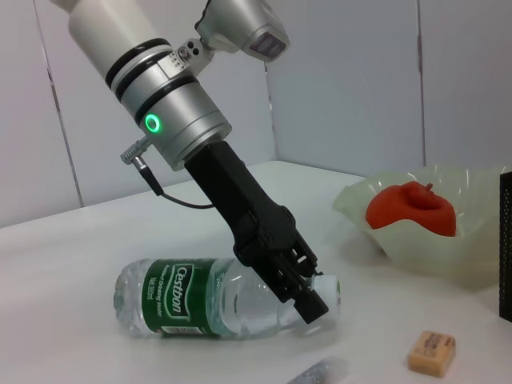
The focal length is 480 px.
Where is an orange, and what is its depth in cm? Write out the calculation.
Position in the image: (412, 210)
Edge pixels: (370, 202), (454, 211)
Span in the image = √((454 − 370)² + (211 − 202)²) = 84 px
True span ≈ 8.1 cm
Depth = focal length × true span / span in the image = 480 × 8.1 / 84 = 46.3 cm
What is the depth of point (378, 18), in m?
0.694
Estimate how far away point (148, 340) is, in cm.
39.4
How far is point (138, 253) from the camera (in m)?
0.595
